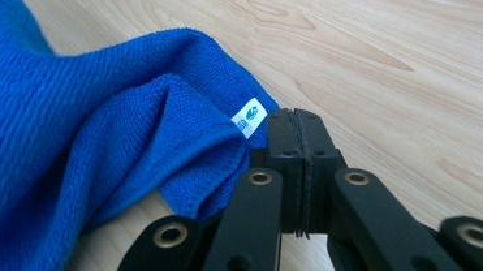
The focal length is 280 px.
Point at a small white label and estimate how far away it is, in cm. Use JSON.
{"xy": [249, 117], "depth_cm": 13.3}
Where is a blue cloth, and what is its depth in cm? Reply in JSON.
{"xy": [113, 129], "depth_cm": 10.6}
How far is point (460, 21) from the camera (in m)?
0.20
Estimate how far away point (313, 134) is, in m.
0.09
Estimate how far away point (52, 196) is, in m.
0.13
